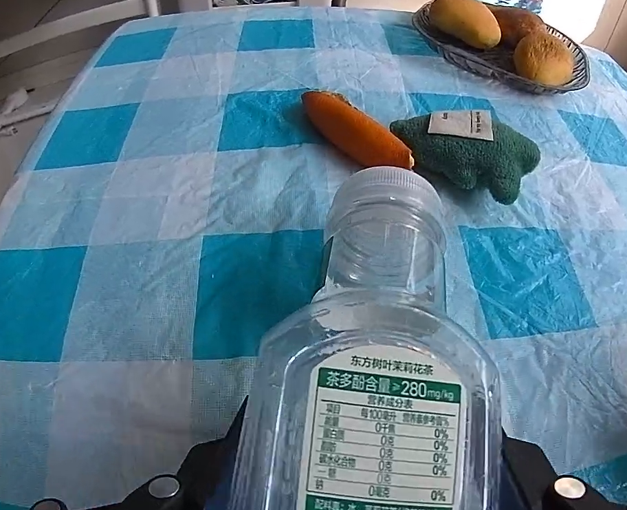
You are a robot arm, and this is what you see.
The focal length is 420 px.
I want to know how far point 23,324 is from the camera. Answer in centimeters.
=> 15 cm.
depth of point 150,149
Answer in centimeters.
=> 21 cm.
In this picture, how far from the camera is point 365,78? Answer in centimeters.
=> 25 cm.
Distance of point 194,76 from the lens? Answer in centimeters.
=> 25 cm.
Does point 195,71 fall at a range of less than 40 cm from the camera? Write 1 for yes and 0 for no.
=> 1
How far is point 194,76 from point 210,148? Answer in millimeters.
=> 82 mm.
